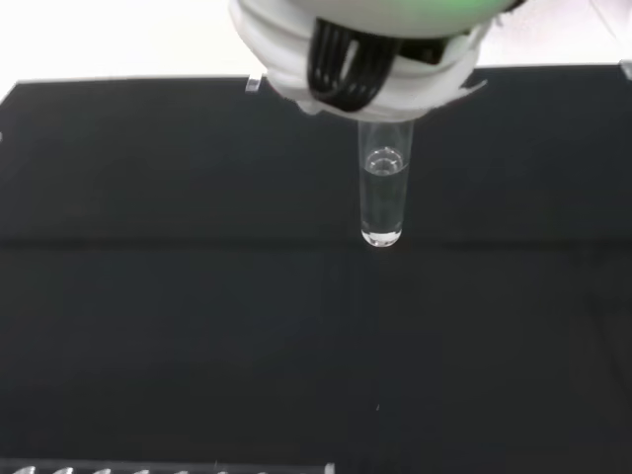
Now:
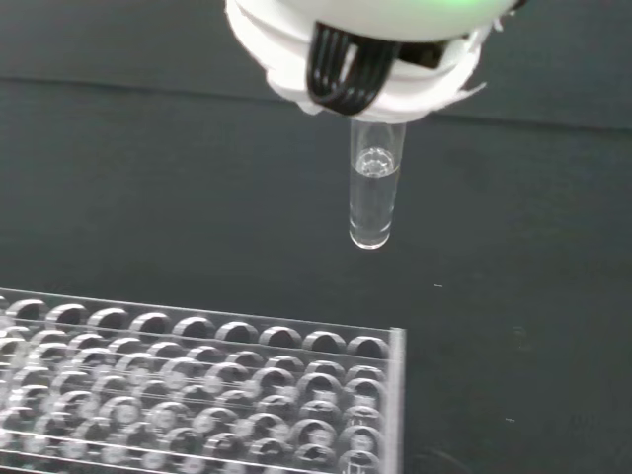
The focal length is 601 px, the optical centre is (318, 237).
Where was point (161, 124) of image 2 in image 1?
[114, 270]
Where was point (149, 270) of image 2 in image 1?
[103, 420]
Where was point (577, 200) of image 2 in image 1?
[499, 312]
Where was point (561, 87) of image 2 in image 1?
[479, 202]
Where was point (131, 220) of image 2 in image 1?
[86, 370]
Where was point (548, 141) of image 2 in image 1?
[470, 256]
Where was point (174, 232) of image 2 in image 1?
[127, 379]
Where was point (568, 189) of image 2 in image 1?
[490, 301]
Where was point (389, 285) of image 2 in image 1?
[331, 413]
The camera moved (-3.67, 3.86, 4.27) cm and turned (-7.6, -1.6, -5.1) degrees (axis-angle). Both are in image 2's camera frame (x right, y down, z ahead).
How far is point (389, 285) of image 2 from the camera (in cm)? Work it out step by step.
Same point in image 1: (331, 413)
Lens distortion: small
Without the rotation = (331, 413) rotated by (7.6, 1.6, 5.1) degrees = (335, 331)
Parallax in x = 335 - 389 = -54 px
Pixels from centre = 335 - 318 = 17 px
Depth = (focal length × move right - pixels from centre × move ahead) / parallax = (601 × (-3.67) - 17 × 4.27) / (-54) = (-2205.67 - 72.59) / (-54) = -2278.26 / (-54) = 42.2 cm
